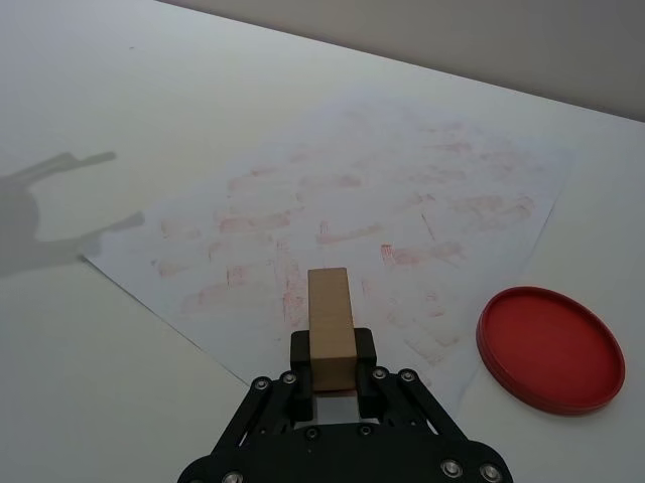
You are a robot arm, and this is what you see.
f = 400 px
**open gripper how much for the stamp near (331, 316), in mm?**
18 millimeters

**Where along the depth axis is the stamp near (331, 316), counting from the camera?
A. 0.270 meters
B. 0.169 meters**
B

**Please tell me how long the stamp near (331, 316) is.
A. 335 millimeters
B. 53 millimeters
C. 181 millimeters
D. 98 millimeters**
B

